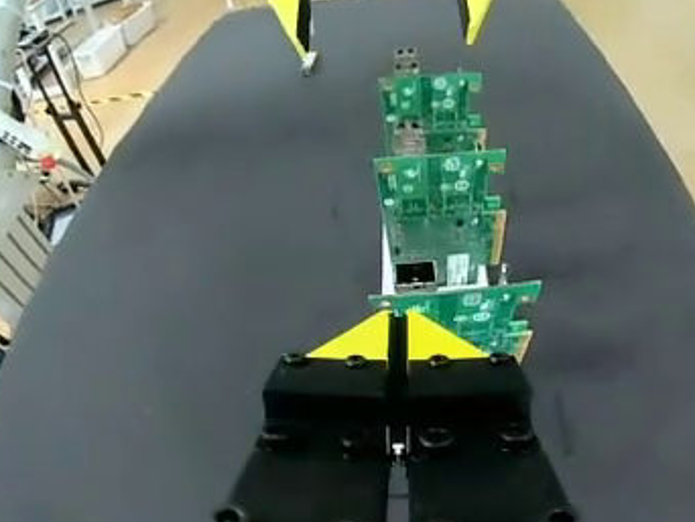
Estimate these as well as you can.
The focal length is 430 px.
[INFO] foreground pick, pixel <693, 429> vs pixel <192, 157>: pixel <693, 429>
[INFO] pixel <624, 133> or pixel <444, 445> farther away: pixel <624, 133>
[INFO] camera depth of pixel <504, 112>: 43.0 centimeters
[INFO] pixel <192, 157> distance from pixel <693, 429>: 55.1 centimeters
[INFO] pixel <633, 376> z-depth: 24.3 centimeters
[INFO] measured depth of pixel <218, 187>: 43.9 centimeters
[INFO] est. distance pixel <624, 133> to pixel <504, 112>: 13.9 centimeters
